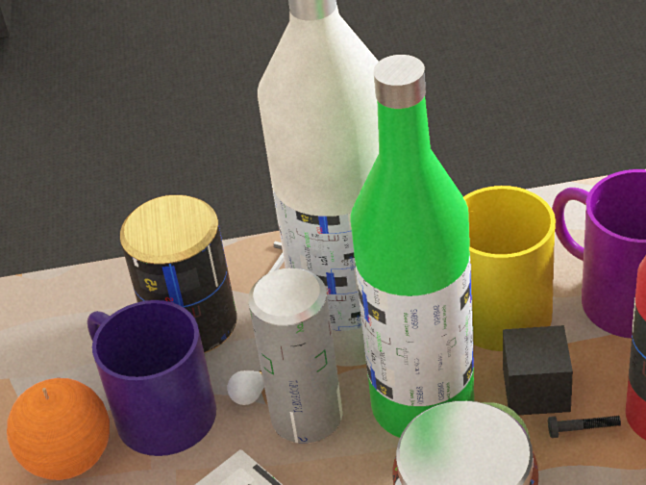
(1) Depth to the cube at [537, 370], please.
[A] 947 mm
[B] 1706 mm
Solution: A
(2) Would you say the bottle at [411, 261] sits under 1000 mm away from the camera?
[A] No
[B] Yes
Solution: B
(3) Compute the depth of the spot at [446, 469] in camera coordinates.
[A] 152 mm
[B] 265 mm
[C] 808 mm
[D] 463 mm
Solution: C
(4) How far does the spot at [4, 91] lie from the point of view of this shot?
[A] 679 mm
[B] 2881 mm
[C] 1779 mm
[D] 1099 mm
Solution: B
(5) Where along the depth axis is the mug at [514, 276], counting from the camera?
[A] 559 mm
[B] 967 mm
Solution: B
